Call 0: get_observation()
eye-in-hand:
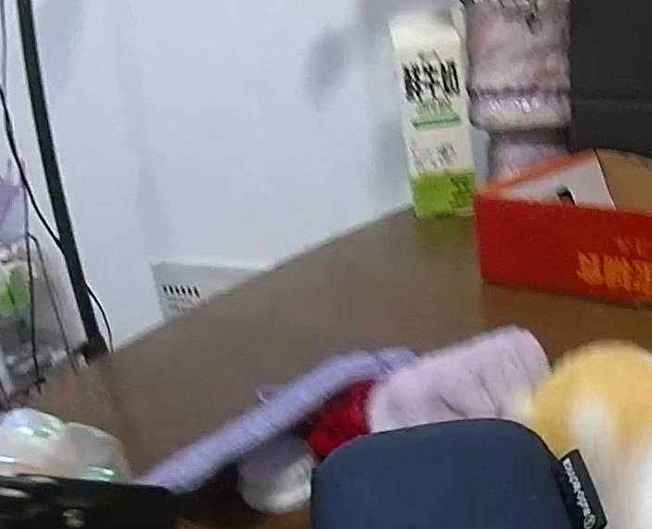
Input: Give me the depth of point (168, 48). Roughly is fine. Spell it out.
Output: one hundred twenty-three centimetres
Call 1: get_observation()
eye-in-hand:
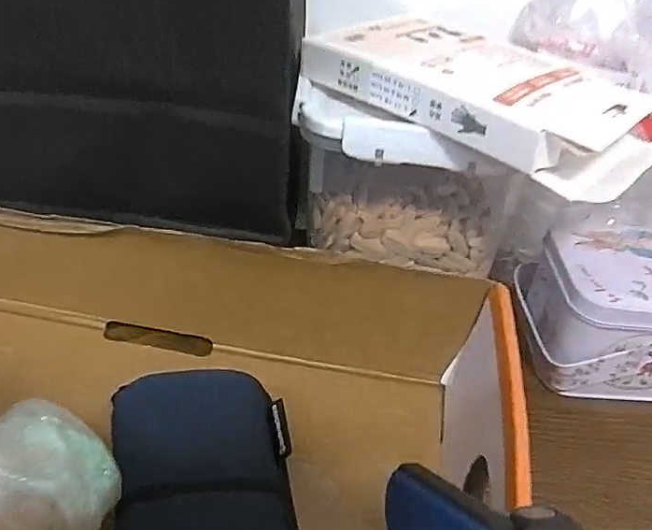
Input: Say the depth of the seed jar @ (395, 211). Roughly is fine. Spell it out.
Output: thirty-four centimetres
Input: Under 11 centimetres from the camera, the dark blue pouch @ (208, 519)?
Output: nope
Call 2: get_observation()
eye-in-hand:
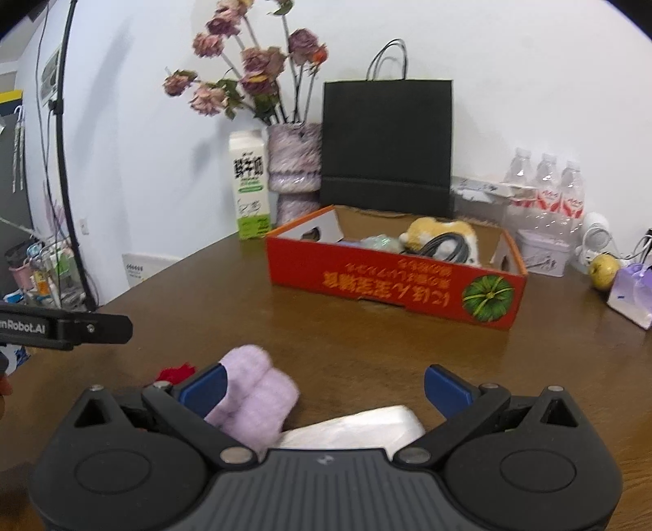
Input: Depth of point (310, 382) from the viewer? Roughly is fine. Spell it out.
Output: twenty-five centimetres
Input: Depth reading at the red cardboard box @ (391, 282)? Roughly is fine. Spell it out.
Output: thirty-four centimetres
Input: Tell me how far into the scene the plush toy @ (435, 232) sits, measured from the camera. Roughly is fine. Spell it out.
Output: thirty-nine centimetres
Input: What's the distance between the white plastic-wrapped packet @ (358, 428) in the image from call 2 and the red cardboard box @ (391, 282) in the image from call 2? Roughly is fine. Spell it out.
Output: nineteen centimetres
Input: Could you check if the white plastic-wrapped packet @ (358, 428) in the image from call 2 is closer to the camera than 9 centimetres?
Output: nope
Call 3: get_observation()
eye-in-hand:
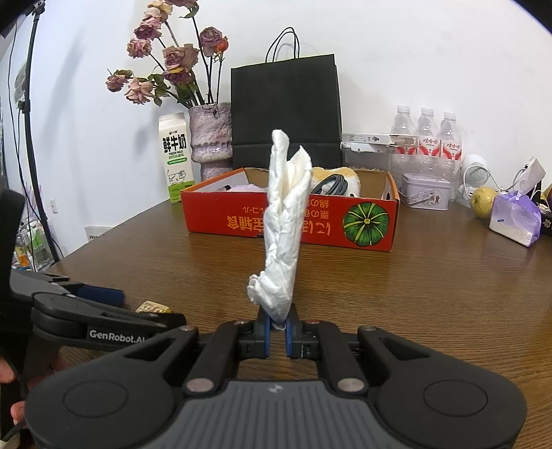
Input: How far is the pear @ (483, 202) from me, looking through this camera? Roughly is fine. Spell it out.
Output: thirty-eight centimetres
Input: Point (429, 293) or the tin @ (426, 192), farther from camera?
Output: the tin @ (426, 192)
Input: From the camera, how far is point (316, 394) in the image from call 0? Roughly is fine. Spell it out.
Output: twenty-nine centimetres
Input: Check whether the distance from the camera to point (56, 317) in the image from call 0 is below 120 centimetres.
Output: nope
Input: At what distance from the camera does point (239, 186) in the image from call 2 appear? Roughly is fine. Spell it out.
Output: fifty-seven centimetres
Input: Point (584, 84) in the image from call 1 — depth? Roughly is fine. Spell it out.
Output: thirty-one centimetres
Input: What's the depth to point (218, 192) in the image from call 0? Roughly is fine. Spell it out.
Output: one hundred twenty-five centimetres
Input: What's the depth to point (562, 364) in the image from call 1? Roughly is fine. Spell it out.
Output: thirty-four centimetres
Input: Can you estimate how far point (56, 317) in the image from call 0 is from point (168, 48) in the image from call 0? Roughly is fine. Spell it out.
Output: ninety-three centimetres
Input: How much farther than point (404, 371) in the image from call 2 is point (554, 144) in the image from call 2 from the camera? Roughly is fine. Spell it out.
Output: eighteen centimetres
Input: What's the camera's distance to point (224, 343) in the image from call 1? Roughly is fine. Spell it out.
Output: thirty-five centimetres
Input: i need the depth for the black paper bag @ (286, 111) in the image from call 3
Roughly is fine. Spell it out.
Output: fifty centimetres
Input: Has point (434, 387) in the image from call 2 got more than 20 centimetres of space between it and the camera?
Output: nope
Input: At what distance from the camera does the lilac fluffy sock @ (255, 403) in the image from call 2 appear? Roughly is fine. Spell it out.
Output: sixteen centimetres
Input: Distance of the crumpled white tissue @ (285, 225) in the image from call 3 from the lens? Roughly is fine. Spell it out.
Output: ten centimetres
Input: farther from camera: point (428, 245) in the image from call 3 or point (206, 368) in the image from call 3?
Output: point (428, 245) in the image from call 3
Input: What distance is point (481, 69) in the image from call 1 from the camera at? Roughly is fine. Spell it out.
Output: thirty-one centimetres
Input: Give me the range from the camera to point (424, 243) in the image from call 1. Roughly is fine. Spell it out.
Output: thirty-five centimetres
